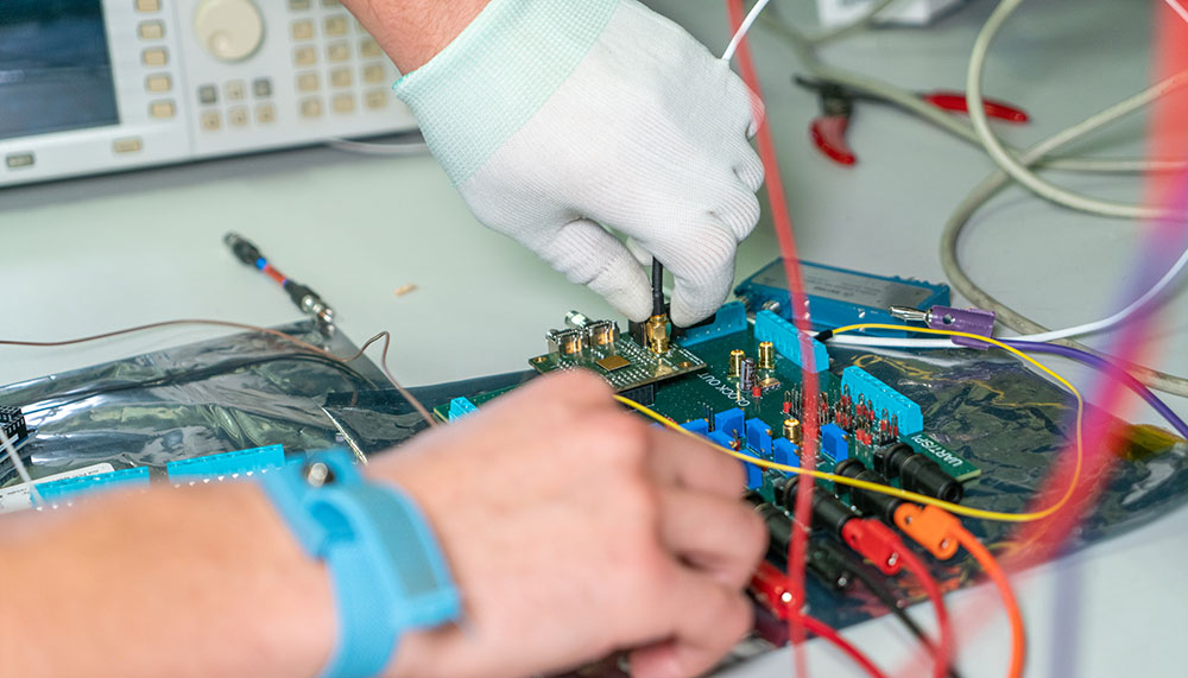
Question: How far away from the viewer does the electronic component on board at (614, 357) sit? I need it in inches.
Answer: Somewhere near 27.7 in.

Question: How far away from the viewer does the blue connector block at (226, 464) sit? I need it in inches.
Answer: Somewhere near 25.3 in.

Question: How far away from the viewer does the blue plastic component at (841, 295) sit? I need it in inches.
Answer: Somewhere near 29.8 in.

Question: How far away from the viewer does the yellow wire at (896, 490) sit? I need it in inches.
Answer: Somewhere near 23.8 in.

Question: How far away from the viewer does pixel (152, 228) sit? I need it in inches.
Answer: Somewhere near 34.4 in.

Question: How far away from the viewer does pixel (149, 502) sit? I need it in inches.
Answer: Somewhere near 19.6 in.

